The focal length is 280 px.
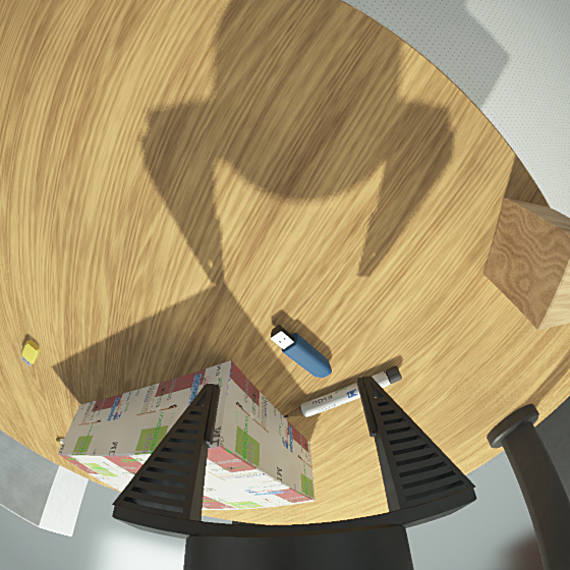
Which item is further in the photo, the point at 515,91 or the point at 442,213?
the point at 515,91

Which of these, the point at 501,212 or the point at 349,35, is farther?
the point at 501,212

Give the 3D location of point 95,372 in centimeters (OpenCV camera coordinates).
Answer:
(-15.9, 7.3, 19.0)

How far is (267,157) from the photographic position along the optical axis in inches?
4.52

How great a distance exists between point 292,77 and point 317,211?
6.3 cm

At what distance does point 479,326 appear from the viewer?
174 millimetres

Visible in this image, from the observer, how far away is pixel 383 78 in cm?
9.5

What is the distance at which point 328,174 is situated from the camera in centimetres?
12.0

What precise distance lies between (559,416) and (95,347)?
2.80 meters

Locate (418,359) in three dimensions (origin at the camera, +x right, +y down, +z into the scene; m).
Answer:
(0.100, 0.056, 0.188)

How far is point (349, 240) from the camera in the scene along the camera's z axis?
137 mm

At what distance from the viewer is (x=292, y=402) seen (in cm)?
20.8

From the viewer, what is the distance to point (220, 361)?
0.593 ft

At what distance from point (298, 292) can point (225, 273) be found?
41mm

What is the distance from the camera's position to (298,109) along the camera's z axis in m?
0.10

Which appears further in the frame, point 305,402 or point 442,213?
point 305,402

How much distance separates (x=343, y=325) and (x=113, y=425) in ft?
0.62
